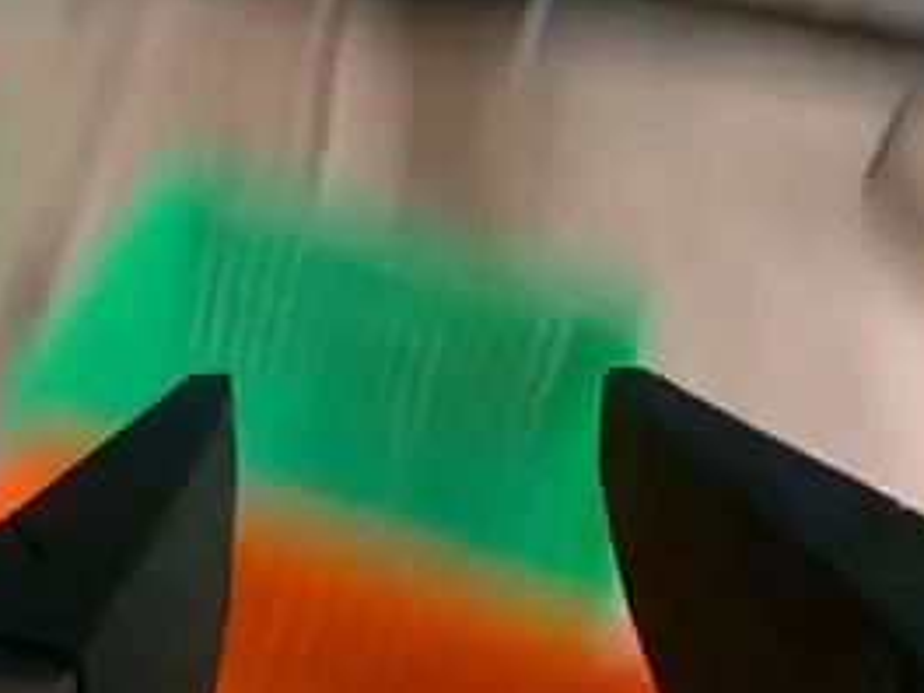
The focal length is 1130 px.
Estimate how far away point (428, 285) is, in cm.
34.5
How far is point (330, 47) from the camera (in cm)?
51.7
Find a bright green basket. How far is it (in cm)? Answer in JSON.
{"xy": [414, 355], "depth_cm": 35.7}
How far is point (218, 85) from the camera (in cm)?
47.9
